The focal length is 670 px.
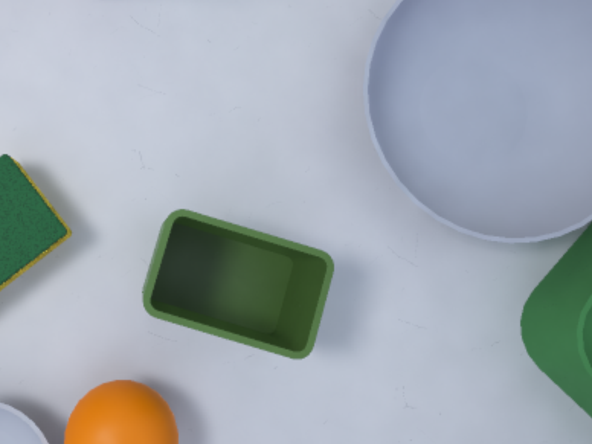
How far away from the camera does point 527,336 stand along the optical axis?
1.627ft

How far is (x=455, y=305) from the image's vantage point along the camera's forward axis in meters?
0.493

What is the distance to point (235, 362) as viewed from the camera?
1.497 ft

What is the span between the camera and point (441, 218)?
1.451 feet

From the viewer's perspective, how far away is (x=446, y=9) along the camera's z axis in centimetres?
48.2
